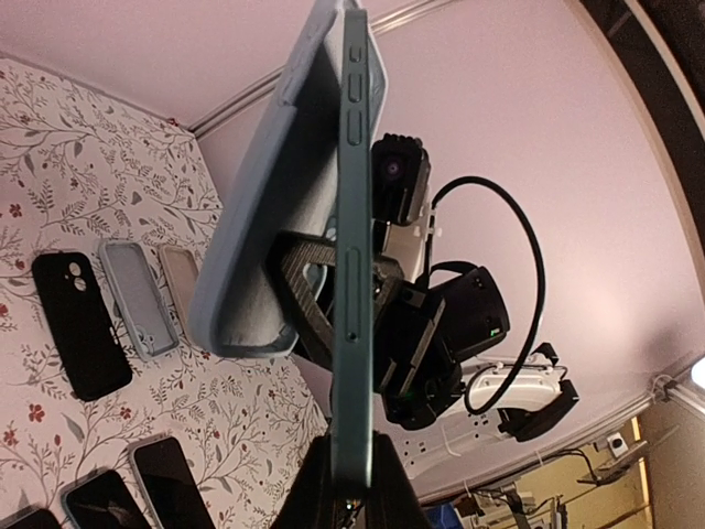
**Question:** i need the depth for the phone at (x=355, y=254)
**Answer:** Looks like 0.079 metres.

**Question:** i need the depth for the point at (x=507, y=248)
**Answer:** Looks like 0.721 metres.

**Question:** i need the depth for the point at (x=232, y=457)
**Answer:** Looks like 0.431 metres.

**Question:** i need the depth for the point at (x=302, y=202)
**Answer:** Looks like 0.144 metres.

**Question:** i need the depth for the point at (x=305, y=189)
**Answer:** Looks like 0.143 metres.

**Question:** i need the depth for the point at (x=289, y=463)
**Answer:** Looks like 0.541 metres.

